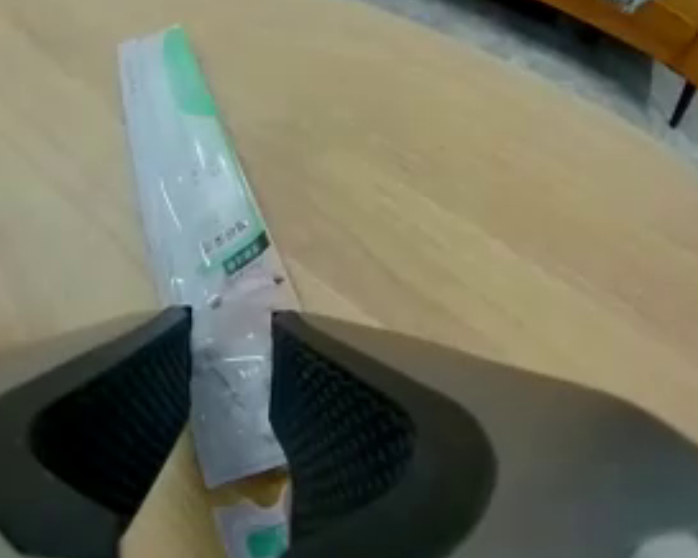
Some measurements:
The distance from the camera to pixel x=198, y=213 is 13.9 centimeters.
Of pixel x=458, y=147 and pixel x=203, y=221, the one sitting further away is pixel x=458, y=147.
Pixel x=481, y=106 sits 19.3 centimeters from the camera.
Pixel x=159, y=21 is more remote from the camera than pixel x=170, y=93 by 3.3 centimeters.
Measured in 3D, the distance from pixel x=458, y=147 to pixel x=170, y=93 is 14.3 centimeters.
